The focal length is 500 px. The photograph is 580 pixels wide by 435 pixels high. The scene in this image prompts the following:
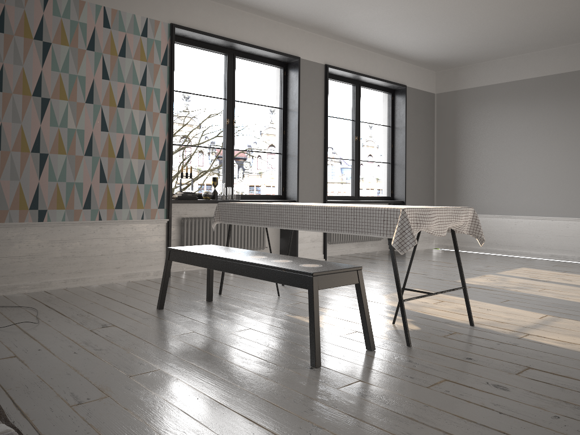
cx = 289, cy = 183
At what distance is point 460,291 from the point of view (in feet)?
14.8

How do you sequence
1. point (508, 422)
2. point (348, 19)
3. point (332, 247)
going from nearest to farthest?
point (508, 422)
point (348, 19)
point (332, 247)

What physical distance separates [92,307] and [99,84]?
6.99 feet

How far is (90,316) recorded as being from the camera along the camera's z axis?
11.3 feet

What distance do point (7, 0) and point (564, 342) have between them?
4.86 metres

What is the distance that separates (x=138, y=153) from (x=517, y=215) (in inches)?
218

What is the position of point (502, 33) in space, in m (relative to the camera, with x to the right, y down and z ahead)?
(2.76, -1.95, 6.51)

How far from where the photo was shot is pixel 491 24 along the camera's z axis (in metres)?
6.20

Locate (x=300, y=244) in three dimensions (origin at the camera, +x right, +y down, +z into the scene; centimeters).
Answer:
(13, 78, 640)

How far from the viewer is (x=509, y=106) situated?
7589mm

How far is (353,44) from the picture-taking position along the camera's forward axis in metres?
7.07

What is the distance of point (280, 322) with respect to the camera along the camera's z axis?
132 inches

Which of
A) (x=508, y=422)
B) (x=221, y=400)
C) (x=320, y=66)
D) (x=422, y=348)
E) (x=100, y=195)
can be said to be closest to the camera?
(x=508, y=422)

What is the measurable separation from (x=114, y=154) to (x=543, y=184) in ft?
19.2

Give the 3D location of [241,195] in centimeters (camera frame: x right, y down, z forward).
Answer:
(-59, 15, 603)

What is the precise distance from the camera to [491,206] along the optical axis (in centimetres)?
775

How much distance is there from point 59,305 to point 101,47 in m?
2.40

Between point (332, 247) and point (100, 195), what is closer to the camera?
point (100, 195)

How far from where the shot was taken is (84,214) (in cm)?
461

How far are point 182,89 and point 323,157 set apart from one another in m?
35.4

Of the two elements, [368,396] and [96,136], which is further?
[96,136]

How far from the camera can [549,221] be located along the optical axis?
7.12 meters

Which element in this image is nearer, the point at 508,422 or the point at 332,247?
the point at 508,422
